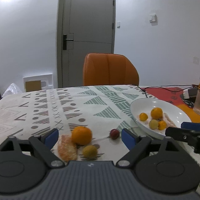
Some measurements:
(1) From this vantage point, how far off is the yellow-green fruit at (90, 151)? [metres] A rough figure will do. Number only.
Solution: 0.19
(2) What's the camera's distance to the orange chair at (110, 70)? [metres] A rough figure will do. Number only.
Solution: 0.85
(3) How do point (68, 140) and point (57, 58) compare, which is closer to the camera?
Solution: point (68, 140)
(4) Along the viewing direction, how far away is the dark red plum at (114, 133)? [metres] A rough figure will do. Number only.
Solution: 0.24
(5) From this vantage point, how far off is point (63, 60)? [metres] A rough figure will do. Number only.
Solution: 1.51
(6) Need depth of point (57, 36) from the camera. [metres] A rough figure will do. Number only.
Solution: 1.33
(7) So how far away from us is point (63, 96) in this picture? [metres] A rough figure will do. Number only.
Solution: 0.42
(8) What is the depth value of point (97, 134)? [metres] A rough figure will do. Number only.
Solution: 0.26
